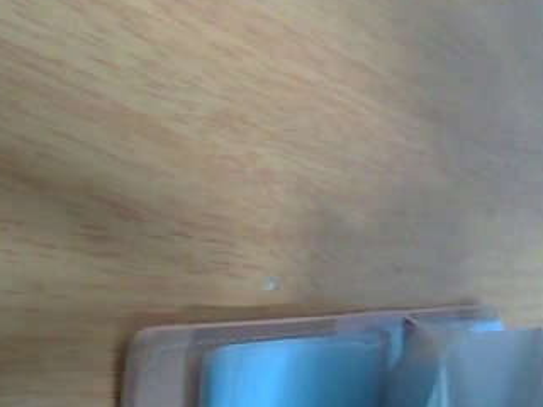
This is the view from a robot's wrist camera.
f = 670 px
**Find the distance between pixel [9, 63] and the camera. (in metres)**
~0.094 m

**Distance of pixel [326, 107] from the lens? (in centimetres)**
~15.7 cm

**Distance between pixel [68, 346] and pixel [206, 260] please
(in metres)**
~0.034 m

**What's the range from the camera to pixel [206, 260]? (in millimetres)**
~126 mm

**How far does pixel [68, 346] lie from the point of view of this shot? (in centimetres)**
~10.2 cm

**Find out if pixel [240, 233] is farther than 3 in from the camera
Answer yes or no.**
Yes

